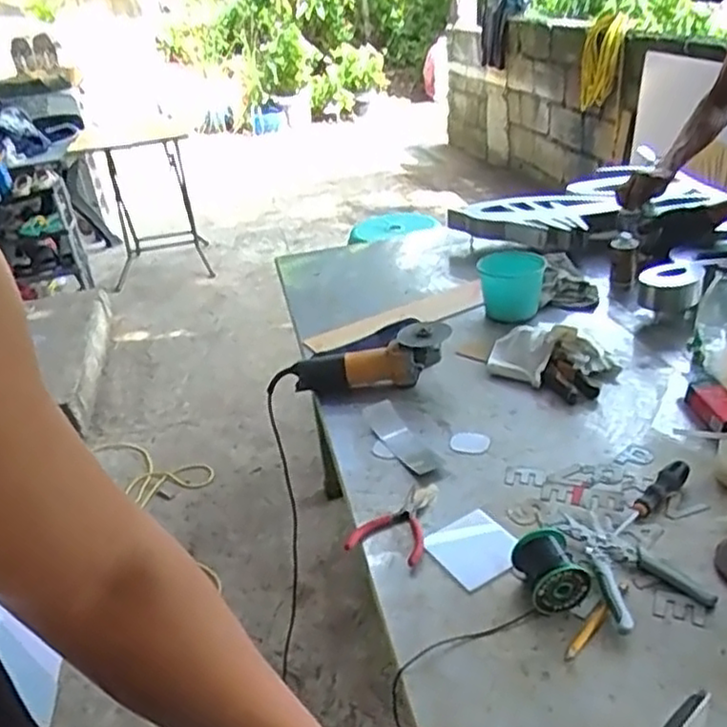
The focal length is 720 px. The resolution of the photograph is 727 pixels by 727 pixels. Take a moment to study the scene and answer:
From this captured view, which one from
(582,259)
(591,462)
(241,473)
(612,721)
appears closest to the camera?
(612,721)

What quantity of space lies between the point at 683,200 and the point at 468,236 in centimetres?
53.0

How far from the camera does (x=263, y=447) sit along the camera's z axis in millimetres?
2309

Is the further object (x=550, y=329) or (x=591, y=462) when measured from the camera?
(x=550, y=329)

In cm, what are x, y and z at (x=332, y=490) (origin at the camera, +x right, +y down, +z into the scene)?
(-9.5, 38.9, 218.9)

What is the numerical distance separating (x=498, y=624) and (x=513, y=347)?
0.602 metres

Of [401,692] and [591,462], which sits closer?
[401,692]

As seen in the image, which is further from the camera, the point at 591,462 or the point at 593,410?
the point at 593,410

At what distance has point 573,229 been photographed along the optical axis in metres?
1.695

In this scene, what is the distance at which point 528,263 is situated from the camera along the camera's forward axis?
4.775 feet

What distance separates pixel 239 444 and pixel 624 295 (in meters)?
1.336

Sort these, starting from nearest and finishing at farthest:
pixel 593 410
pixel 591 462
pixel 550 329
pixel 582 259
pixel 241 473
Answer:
pixel 591 462 < pixel 593 410 < pixel 550 329 < pixel 582 259 < pixel 241 473

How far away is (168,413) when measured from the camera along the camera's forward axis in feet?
8.053

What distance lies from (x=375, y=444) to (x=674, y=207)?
1.112 metres

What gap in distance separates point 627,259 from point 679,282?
21.1cm

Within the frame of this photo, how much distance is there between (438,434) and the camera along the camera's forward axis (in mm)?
1143

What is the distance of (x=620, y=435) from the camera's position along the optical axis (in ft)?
3.629

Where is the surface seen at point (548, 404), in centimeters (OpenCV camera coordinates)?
(31.1, 6.8, 120.6)

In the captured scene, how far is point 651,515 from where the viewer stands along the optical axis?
3.075 ft

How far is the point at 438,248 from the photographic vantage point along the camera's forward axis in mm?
1775

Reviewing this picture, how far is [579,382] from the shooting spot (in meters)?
1.225

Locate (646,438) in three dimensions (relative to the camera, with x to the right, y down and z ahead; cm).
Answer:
(43.1, 11.4, 109.3)

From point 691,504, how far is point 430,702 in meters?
0.457
